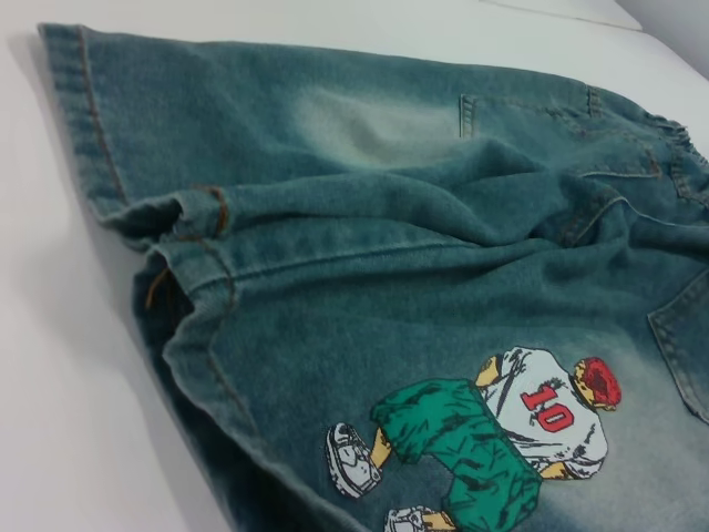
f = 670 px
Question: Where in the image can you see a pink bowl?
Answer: Pink bowl not visible

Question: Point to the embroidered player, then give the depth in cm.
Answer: (499, 444), 26 centimetres

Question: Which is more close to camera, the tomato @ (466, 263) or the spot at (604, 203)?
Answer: Tomato not found

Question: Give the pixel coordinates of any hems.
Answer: (83, 111)

